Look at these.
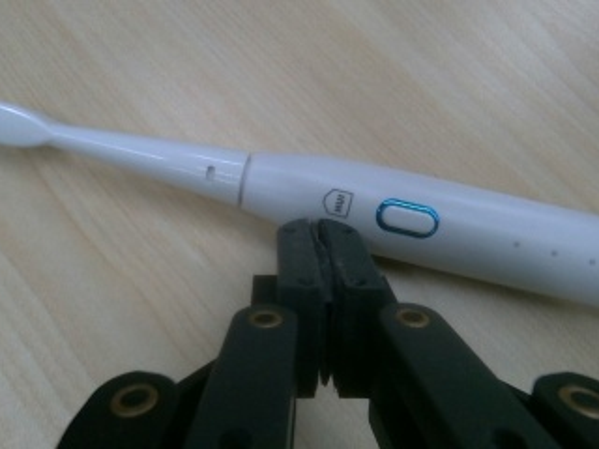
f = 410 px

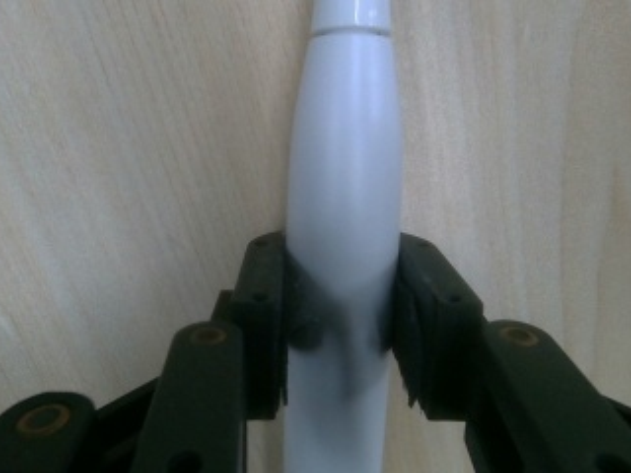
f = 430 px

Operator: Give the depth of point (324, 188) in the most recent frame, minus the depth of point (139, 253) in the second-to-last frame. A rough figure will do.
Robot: -0.03 meters
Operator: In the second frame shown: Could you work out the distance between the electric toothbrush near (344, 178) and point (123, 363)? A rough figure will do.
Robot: about 0.08 meters
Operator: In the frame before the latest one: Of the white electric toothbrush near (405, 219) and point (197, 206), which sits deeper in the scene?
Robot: point (197, 206)
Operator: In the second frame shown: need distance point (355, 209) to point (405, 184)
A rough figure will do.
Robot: about 0.03 meters
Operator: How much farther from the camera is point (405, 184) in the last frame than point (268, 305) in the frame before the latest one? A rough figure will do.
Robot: 0.03 meters
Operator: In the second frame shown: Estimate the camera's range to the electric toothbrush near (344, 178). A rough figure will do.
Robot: about 0.08 meters
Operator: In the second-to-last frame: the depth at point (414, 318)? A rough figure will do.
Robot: about 0.07 meters
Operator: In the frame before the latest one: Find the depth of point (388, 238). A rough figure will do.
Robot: about 0.10 meters
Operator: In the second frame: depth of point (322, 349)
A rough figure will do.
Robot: about 0.09 meters
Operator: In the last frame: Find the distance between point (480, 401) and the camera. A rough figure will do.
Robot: about 0.07 meters
